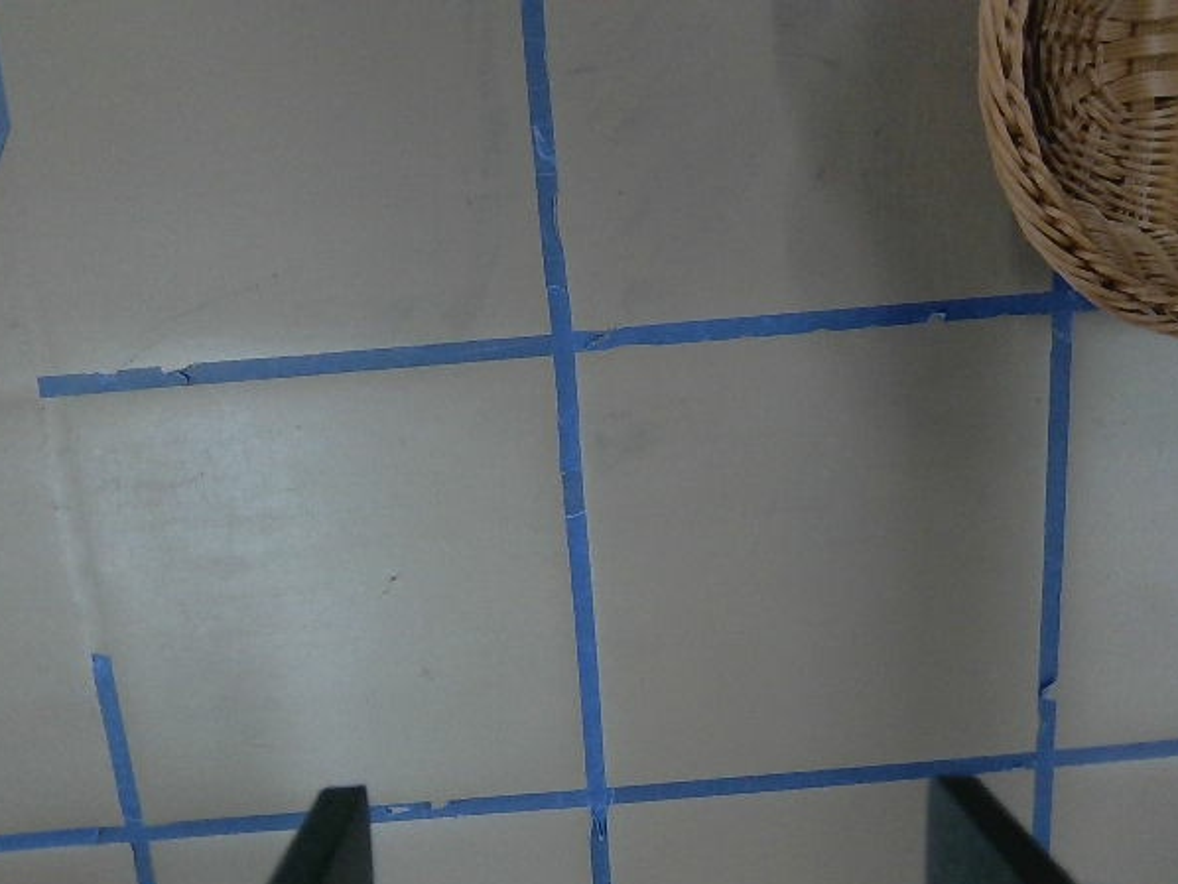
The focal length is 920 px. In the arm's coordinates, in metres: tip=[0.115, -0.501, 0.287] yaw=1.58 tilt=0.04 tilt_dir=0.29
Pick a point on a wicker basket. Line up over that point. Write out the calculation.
Wicker basket: at (1090, 83)
Where the gripper would land: (594, 502)
Error right in the image ~ 0.219 m
Error up in the image ~ 0.185 m
Image right, in the arm's axes = (cos(yaw), sin(yaw)) = (cos(1.58), sin(1.58)) = (-0.009, 1.000)
Image up, in the arm's axes = (-sin(yaw), cos(yaw)) = (-1.000, -0.009)
Move = error right * image right + error up * image up = 0.219 * (-0.009, 1.000) + 0.185 * (-1.000, -0.009) = (-0.187, 0.217) m
Goal = tip + move = (0.115, -0.501) + (-0.187, 0.217) = (-0.072, -0.284) m
Length of the move = sqrt((-0.187)**2 + 0.217**2) = 0.286 m
Lined up before moving (within 0.02 m)? 0.286 >= 0.02, so no
